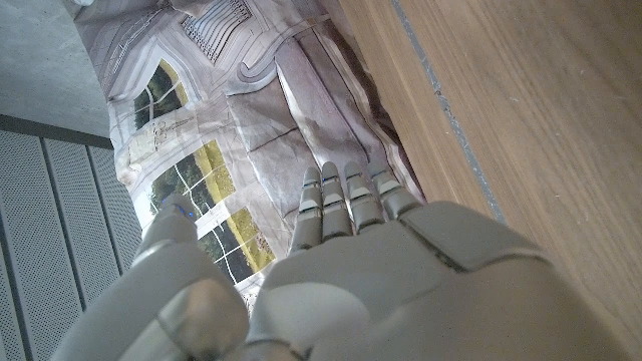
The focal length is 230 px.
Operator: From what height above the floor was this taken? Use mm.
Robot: 156 mm
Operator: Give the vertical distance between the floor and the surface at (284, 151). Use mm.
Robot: 276 mm
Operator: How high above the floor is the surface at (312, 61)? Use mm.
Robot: 128 mm
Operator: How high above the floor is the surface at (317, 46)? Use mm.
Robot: 102 mm
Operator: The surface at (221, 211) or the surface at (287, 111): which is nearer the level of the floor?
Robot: the surface at (287, 111)
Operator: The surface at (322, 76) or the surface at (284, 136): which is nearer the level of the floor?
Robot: the surface at (322, 76)
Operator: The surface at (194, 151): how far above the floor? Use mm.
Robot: 500 mm
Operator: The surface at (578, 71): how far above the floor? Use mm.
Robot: 0 mm
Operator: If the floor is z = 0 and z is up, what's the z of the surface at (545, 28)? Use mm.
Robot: 0 mm
